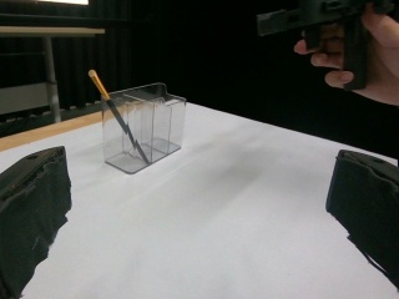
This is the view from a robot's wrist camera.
What is the distance between the camera and the organizer located at [146, 127]? Tell me briefly. -> The organizer located at [146, 127] sits about 371 millimetres away.
Please report the distance between the lens and the spot at [307, 88]. Tell me briefly. -> Approximately 1095 millimetres.
What distance is there between the spot at [307, 88] and the organizer located at [146, 127]? Tell me briefly. -> That's roughly 899 millimetres.
What's the depth of the spot at [257, 40] in this frame? Tell me briefly. -> The spot at [257, 40] sits about 1191 millimetres away.
Could you tell me how far apart the spot at [25, 116] and the spot at [227, 154] really are? Tell me briefly. -> The distance is about 2276 millimetres.
Estimate the distance from the camera to the spot at [264, 117]. Tell me briefly. -> Maybe 1253 millimetres.
What's the straight distance from the spot at [77, 105] over to the spot at [264, 117]? Tell me briefly. -> 1912 millimetres or so.
